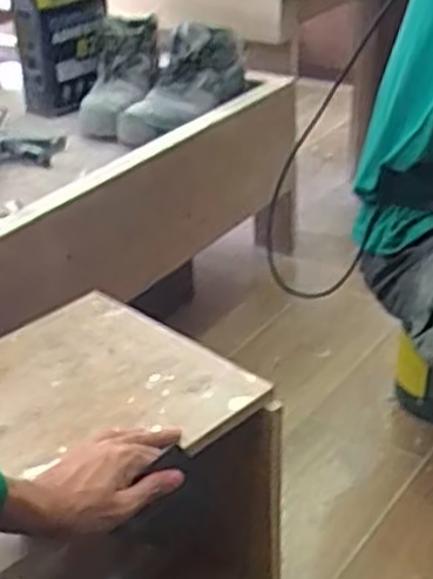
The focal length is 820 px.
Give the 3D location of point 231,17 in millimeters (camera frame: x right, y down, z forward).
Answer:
(28, -524, 1683)

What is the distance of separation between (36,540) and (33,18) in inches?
45.54

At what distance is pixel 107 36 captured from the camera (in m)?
1.559

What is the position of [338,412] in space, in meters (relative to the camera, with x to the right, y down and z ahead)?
(0.202, 0.205, 1.356)

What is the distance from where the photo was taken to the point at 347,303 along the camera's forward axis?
1581 mm

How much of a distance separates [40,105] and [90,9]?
8.11 inches

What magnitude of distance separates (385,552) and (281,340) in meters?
0.567

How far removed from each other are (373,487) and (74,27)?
39.02 inches

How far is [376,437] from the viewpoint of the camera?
1.293 m

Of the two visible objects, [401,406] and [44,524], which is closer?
[44,524]

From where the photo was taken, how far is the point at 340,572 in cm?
103.6

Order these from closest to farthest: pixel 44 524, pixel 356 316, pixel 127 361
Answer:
pixel 44 524 < pixel 127 361 < pixel 356 316

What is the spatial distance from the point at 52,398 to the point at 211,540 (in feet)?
1.030

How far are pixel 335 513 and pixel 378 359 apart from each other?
43.8 cm

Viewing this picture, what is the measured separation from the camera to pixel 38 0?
1556mm

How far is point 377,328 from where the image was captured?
4.956ft

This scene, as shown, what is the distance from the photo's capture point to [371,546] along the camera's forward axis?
107.5 cm

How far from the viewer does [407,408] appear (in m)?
1.336

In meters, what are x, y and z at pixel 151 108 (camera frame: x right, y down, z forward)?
(-0.109, -0.297, 1.415)

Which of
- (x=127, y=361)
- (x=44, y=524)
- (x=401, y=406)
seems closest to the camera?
(x=44, y=524)

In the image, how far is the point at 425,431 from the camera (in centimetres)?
128.6

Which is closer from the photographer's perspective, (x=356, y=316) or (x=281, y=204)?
(x=356, y=316)

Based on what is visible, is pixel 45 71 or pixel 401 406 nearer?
pixel 401 406
